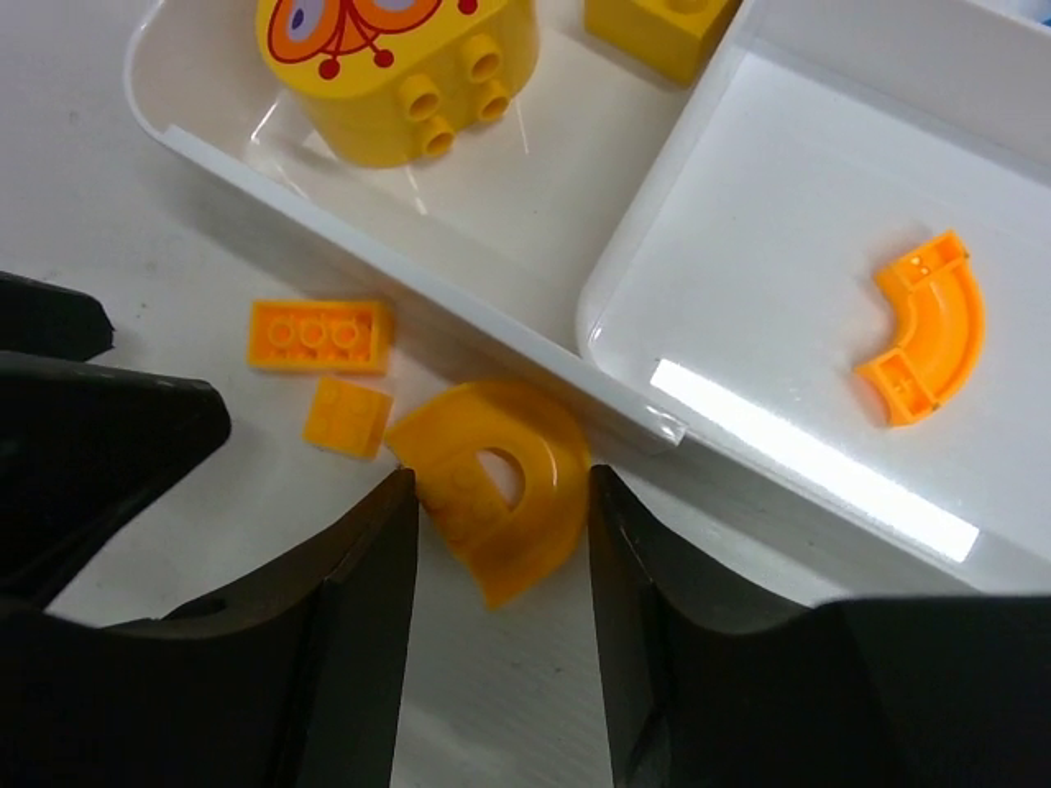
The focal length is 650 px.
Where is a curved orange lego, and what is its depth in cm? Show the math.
Location: (931, 291)
Endpoints: (860, 372), (980, 294)
Size in the image = sqrt((980 - 860)**2 + (372 - 294)**2) = 143 px
Physical size ~ 3.1 cm
Distance from the camera = focal length * physical size / size in the image = 650 * 3.1 / 143 = 14.1 cm
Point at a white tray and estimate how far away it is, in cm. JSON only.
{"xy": [490, 233], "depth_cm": 16.1}
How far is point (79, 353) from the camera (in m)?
0.146
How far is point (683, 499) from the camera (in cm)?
15.2
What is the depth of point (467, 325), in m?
0.124
